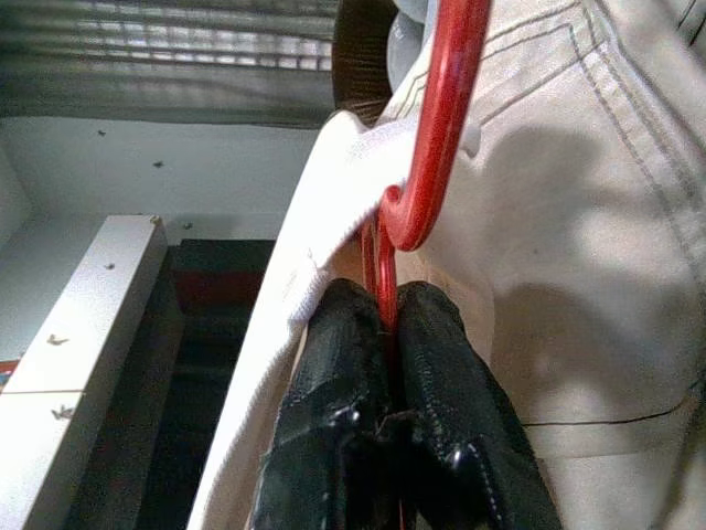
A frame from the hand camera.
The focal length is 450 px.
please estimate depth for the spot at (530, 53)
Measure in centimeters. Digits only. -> 13.3
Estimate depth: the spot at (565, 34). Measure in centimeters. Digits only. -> 13.1
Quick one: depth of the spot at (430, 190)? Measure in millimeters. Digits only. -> 60
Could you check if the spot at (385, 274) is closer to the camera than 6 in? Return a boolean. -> True
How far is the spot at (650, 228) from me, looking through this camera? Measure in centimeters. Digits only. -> 11.2
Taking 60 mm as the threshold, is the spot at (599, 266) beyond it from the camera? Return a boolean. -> True
